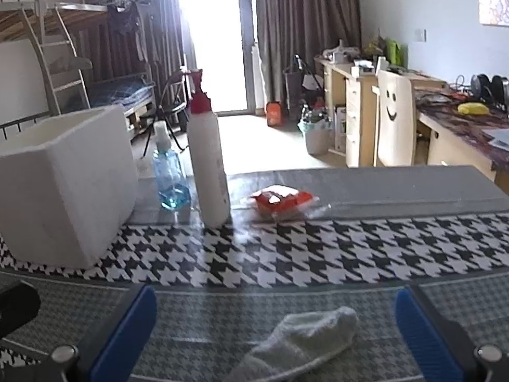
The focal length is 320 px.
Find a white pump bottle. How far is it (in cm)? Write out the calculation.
Position in the image: (208, 167)
Edge pixels: (189, 151), (221, 147)
Span in the image = sqrt((221 - 189)^2 + (151 - 147)^2) = 32 px
True span ≈ 3.7 cm
Distance from the camera = focal length * true span / span in the image = 320 * 3.7 / 32 = 37.0 cm
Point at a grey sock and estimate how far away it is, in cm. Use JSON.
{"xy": [285, 370], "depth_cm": 19.5}
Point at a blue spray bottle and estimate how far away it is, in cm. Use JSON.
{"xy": [169, 178], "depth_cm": 41.8}
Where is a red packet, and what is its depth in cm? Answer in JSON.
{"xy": [283, 204], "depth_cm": 38.5}
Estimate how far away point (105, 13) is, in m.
2.170
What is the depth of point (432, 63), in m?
1.655
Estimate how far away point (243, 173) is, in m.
0.522
